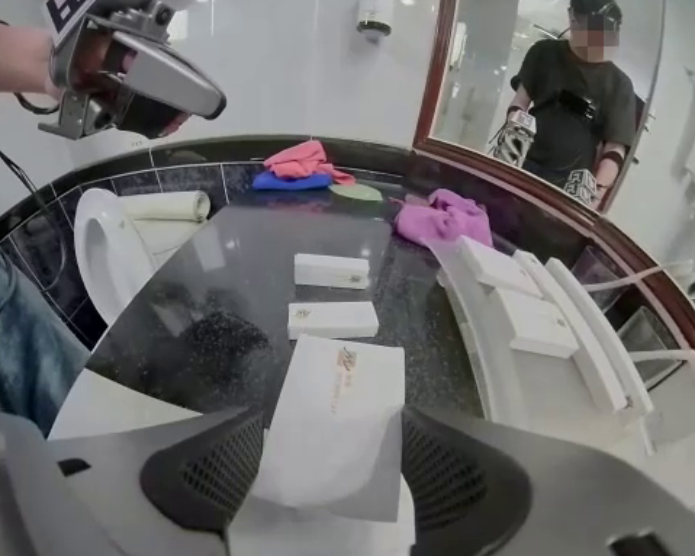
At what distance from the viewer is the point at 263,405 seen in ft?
0.40

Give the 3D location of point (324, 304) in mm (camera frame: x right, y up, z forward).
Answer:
(-19, -22, 179)

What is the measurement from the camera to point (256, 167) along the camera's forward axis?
49.7 centimetres

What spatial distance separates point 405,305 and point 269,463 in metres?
0.17

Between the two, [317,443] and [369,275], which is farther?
[369,275]

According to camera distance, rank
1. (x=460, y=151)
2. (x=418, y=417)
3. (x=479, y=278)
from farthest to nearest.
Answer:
(x=460, y=151), (x=479, y=278), (x=418, y=417)

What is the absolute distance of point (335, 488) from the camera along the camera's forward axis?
0.08 meters

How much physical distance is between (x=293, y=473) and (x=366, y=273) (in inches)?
6.76

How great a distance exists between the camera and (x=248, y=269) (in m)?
0.23

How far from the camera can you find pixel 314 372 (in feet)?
0.38

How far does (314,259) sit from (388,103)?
42.0cm

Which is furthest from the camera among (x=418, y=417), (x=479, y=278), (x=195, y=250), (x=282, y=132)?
(x=282, y=132)

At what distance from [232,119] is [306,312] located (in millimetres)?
536

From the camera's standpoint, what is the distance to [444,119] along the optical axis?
0.39 meters

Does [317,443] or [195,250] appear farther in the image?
[195,250]

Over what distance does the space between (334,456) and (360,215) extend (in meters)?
0.34

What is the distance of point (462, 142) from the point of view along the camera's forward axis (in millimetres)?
386

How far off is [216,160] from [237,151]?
67 millimetres

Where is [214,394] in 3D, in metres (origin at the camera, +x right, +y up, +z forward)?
(-0.091, -0.078, 0.122)

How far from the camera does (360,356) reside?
0.401ft

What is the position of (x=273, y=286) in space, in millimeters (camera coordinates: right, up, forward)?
(-73, -8, 210)

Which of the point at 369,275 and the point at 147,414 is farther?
the point at 369,275

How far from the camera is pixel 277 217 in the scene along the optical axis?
331 millimetres
